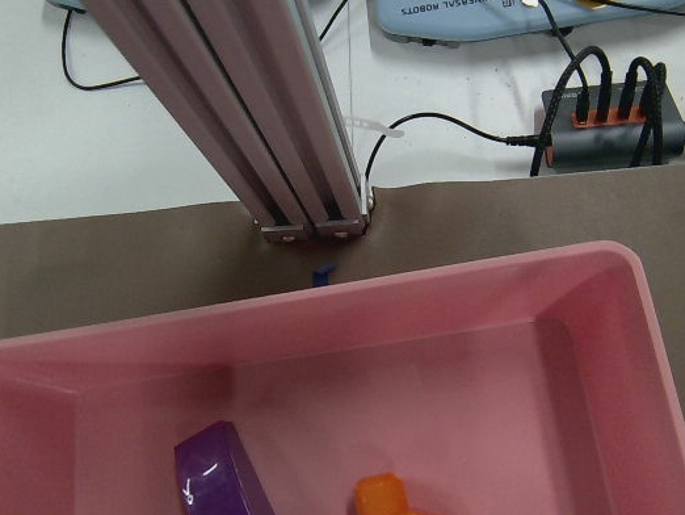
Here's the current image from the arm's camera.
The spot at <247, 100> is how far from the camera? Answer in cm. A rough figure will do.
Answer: 24 cm
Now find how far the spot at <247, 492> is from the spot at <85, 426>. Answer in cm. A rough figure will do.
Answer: 12 cm
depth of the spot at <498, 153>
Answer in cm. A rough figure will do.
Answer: 49 cm
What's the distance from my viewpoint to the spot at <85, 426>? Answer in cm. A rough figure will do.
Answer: 37 cm
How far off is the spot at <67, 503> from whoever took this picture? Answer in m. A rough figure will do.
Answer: 0.35 m
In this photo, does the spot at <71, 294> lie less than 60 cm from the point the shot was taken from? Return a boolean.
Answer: true
